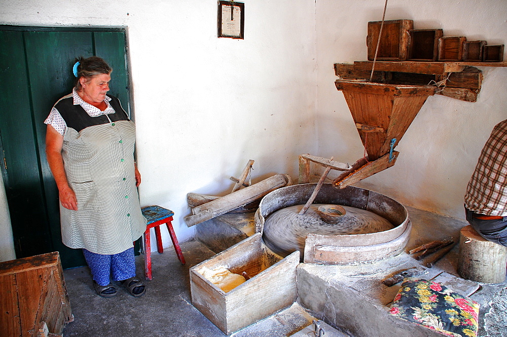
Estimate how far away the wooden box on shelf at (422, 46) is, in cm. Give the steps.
Endpoints: (409, 34), (443, 34)
True size ≈ 27.7 cm
Apparent size = 443 - 409 = 34 px
Focal length ≈ 410 px
Depth = focal length · true size / apparent size = 410 · 27.7 / 34 = 334.0 cm
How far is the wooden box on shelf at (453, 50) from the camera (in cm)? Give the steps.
Endpoints: (438, 40), (466, 40)
True size ≈ 21.4 cm
Apparent size = 466 - 438 = 28 px
Depth = focal length · true size / apparent size = 410 · 21.4 / 28 = 313.4 cm
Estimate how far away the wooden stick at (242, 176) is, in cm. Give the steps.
Endpoints: (253, 160), (231, 192)
True size ≈ 37.1 cm
Apparent size = √((253 - 231)² + (192 - 160)²) = 39 px
Depth = focal length · true size / apparent size = 410 · 37.1 / 39 = 390.0 cm
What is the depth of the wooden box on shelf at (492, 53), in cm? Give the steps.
Endpoints: (483, 53), (503, 53)
True size ≈ 15.0 cm
Apparent size = 503 - 483 = 20 px
Depth = focal length · true size / apparent size = 410 · 15.0 / 20 = 307.5 cm
